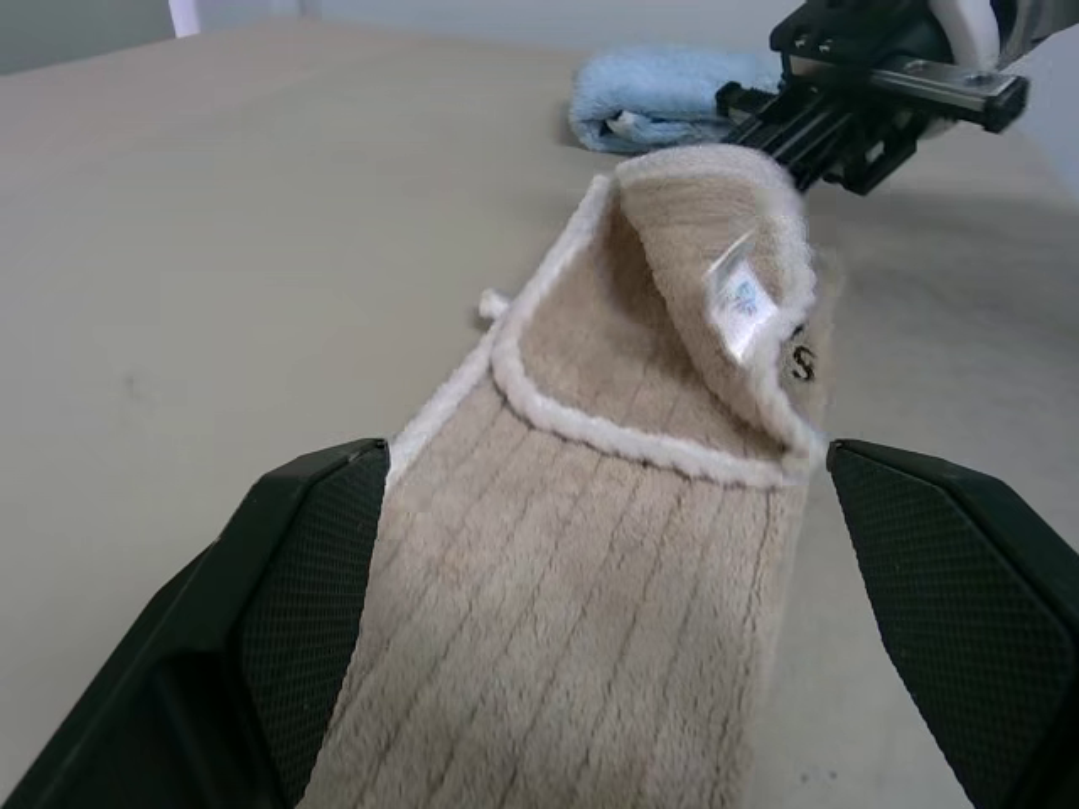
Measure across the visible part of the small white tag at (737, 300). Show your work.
Real span ≈ 2.0 cm
Endpoints: (709, 310), (766, 290)
Span in pixels = √((766 − 709)² + (310 − 290)²) = 60 px
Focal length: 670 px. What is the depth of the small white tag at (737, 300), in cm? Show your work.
Distance from the camera = focal length × real span ÷ span in pixels = 670 × 2.0 ÷ 60 = 22.3 cm
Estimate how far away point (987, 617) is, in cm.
6.8
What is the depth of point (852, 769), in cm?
13.6
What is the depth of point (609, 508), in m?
0.18
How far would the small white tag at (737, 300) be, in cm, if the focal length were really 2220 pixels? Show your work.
Distance from the camera = focal length × real span ÷ span in pixels = 2220 × 2.0 ÷ 60 = 74.0 cm
